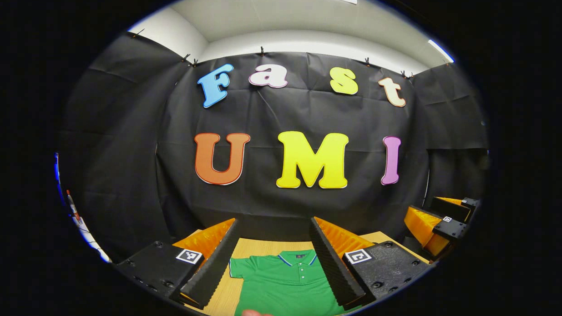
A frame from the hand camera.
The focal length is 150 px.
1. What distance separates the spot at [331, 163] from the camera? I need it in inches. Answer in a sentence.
I'd estimate 24.3 inches.
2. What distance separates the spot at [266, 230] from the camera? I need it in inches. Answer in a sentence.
I'd estimate 23.8 inches.
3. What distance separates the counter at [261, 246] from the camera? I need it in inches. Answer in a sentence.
I'd estimate 21.4 inches.
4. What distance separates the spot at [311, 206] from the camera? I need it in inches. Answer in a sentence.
I'd estimate 23.8 inches.
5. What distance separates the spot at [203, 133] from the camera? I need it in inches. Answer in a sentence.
I'd estimate 25.6 inches.
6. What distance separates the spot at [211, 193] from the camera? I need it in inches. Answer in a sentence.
I'd estimate 24.3 inches.
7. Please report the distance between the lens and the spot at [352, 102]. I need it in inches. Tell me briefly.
Looks like 25.7 inches.
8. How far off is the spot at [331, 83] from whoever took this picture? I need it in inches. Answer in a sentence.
It's roughly 25.8 inches from the lens.
